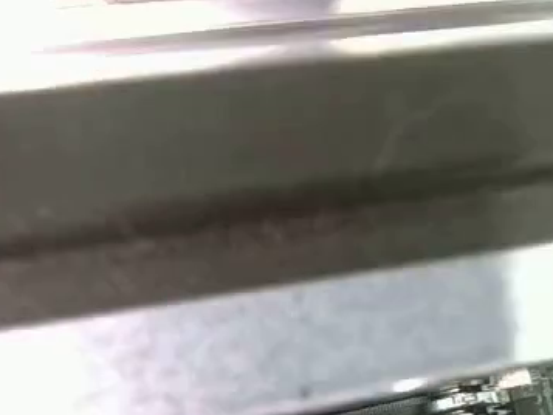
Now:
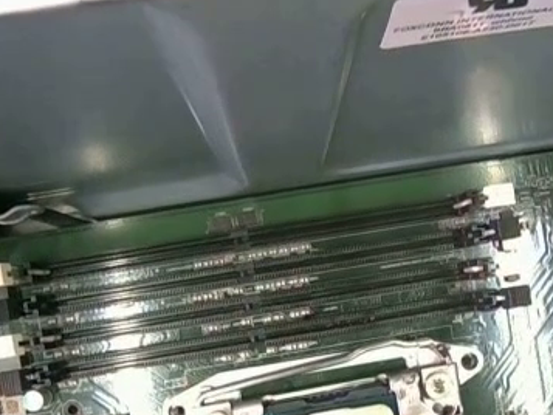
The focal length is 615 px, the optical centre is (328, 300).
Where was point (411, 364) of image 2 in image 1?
out of view
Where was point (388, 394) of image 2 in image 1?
out of view
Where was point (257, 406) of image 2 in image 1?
out of view
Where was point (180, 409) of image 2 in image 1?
out of view
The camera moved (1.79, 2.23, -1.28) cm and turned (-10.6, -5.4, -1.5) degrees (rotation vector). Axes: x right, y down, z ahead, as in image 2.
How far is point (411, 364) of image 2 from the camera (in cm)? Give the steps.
Match in image 1: out of view, so can't triangulate
Depth ≈ 19.5 cm
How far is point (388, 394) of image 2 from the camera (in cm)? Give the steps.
Match in image 1: out of view, so can't triangulate
Depth ≈ 19.2 cm
